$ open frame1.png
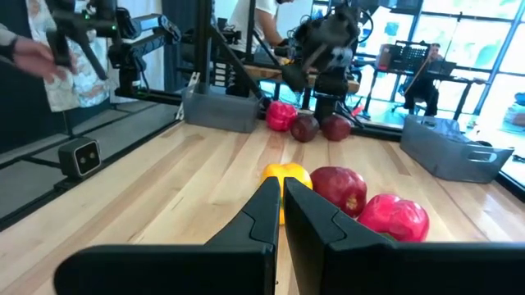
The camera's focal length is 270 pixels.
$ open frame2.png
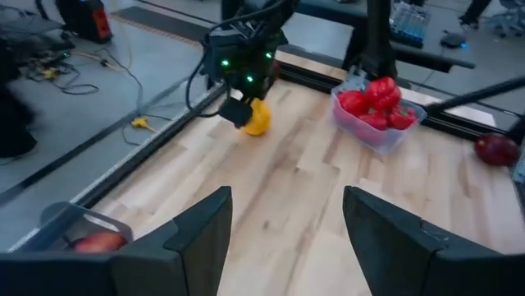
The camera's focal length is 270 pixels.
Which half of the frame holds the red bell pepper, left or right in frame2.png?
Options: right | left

right

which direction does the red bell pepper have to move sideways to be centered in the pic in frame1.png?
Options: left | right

left

